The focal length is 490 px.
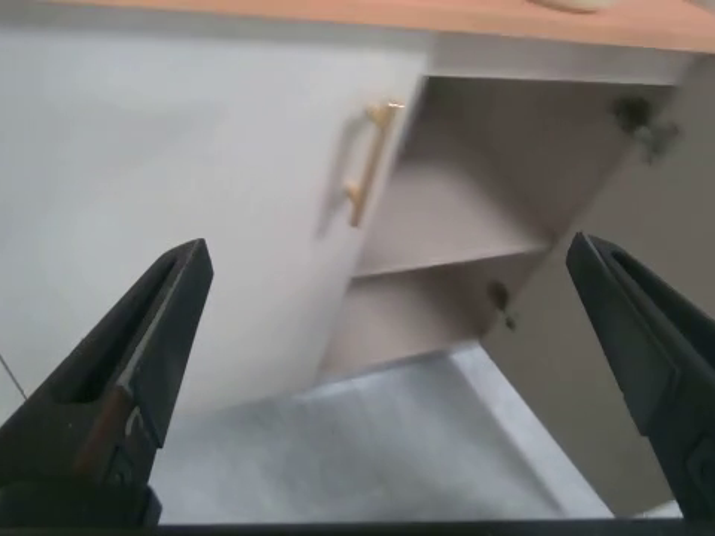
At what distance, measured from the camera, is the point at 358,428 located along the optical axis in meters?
0.928

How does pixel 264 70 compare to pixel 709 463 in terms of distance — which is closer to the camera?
pixel 709 463

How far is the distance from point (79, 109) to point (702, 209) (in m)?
0.671

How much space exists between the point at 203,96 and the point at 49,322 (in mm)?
305

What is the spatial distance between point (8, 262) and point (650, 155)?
2.416ft

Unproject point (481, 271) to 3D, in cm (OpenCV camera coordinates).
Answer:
(24.3, 0.7, 94.8)

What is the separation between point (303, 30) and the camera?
14.04 inches

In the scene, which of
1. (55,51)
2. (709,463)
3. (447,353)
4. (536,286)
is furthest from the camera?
(447,353)

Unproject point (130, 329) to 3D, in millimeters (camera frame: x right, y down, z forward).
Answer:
(-45, 12, 96)

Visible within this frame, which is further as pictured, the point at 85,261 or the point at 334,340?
the point at 334,340

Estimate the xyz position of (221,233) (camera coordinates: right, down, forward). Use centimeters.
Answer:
(-13.8, -3.5, 49.0)

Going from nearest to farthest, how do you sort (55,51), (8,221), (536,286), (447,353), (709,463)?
(709,463) → (55,51) → (8,221) → (536,286) → (447,353)

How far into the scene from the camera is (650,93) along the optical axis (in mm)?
617

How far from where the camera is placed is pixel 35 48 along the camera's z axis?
0.299 m

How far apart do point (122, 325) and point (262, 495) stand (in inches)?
32.47

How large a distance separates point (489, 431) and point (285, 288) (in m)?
0.619

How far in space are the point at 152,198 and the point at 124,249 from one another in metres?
0.068

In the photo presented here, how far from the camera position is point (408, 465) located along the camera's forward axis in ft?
2.997

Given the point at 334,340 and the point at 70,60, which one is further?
the point at 334,340

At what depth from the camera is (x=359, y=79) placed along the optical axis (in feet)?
1.344

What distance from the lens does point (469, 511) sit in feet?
2.887

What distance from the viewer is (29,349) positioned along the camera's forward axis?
1.701ft

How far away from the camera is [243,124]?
0.401 metres
